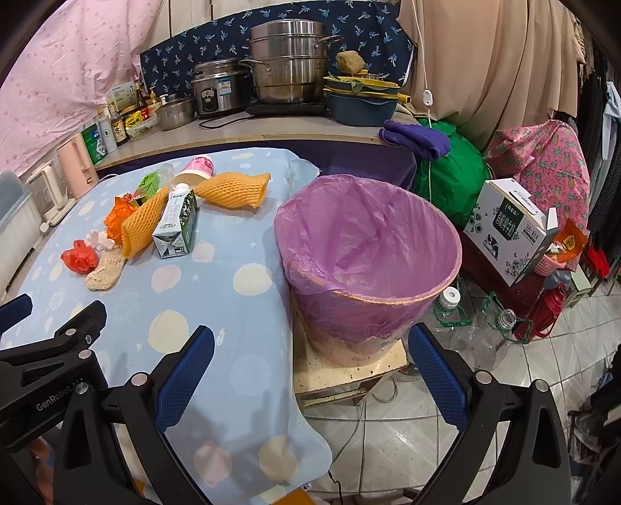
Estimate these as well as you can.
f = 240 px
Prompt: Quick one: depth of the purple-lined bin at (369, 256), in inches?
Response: 18.5

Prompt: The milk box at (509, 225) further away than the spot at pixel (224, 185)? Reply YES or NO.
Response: YES

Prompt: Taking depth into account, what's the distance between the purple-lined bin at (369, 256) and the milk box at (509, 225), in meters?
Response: 0.485

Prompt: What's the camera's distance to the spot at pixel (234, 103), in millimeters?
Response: 798

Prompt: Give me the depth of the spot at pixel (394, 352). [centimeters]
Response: 44.0

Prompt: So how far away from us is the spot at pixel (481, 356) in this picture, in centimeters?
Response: 65.8

